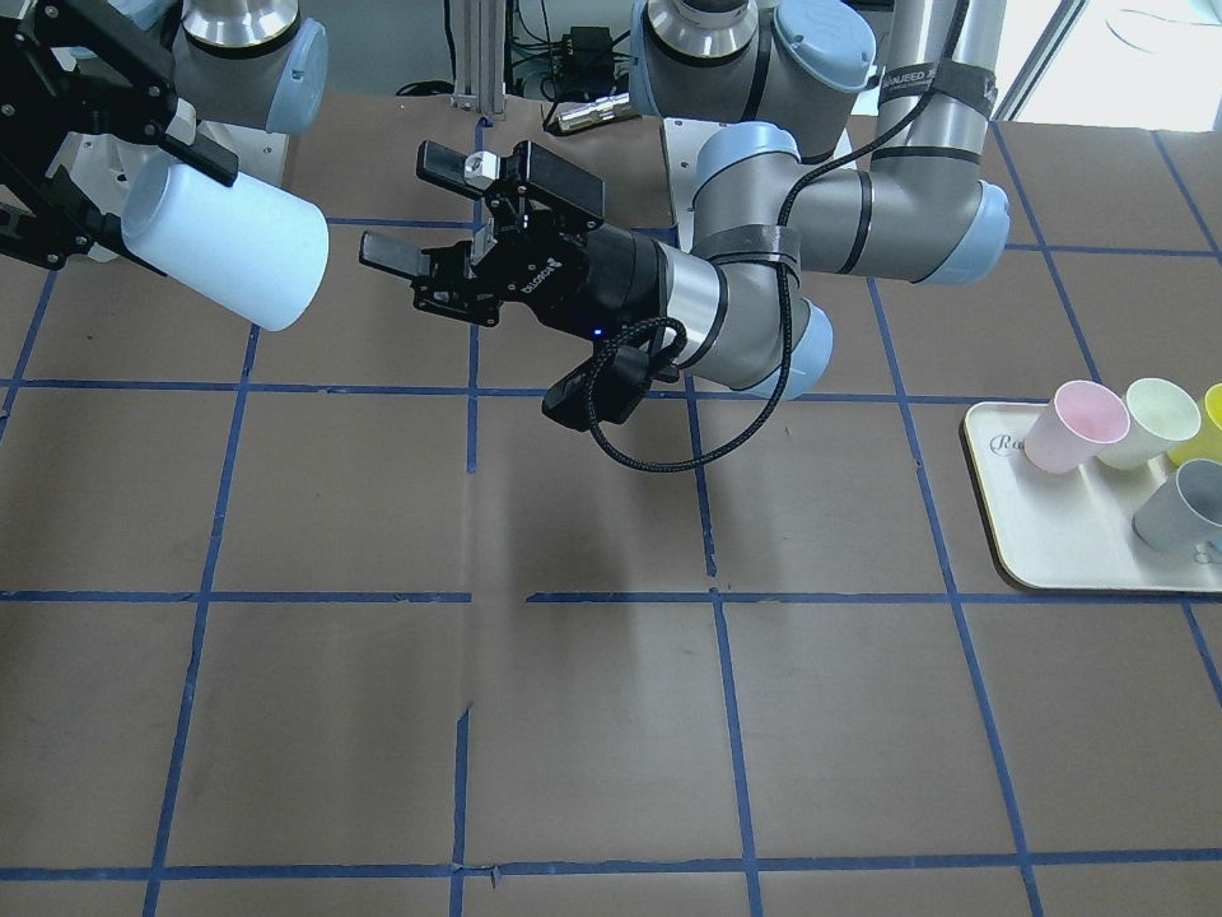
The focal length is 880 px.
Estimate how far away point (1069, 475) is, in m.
0.949
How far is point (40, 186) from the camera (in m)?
0.426
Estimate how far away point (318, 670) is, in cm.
80.8
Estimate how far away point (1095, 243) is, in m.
1.128
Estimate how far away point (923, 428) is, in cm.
97.6
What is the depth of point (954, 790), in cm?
78.4
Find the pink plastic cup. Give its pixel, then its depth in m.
(1081, 419), 0.933 m
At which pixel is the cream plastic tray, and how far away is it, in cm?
(1072, 529), 91.3 cm
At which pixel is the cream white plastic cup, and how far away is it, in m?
(1161, 415), 0.929 m
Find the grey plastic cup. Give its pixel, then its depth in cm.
(1190, 508), 86.2 cm
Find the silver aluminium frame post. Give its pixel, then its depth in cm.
(480, 45), 111.1 cm
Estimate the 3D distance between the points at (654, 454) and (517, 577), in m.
0.203
